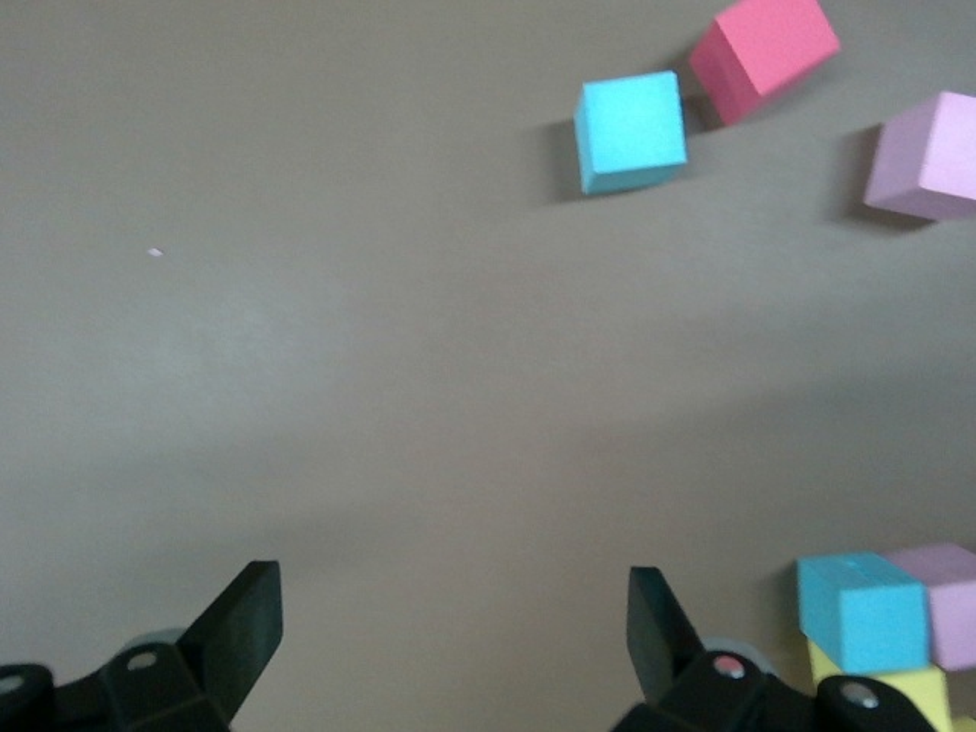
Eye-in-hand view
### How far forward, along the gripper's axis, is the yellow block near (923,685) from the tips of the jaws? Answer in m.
~0.229 m.

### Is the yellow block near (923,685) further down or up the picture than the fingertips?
Down.

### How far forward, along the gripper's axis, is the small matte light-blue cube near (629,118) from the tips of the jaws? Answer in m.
~0.245 m.

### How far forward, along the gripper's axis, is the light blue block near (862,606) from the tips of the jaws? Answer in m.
~0.233 m.

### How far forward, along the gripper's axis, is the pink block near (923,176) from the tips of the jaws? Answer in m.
~0.239 m.

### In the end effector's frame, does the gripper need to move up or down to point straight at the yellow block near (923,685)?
Down.

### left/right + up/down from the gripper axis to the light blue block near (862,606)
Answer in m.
Right by 0.267 m; down by 0.121 m.

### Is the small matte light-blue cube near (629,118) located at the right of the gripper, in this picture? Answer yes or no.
Yes.

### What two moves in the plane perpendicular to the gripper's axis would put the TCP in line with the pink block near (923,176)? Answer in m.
Right by 0.294 m; up by 0.172 m.

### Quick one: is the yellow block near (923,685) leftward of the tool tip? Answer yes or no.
No.

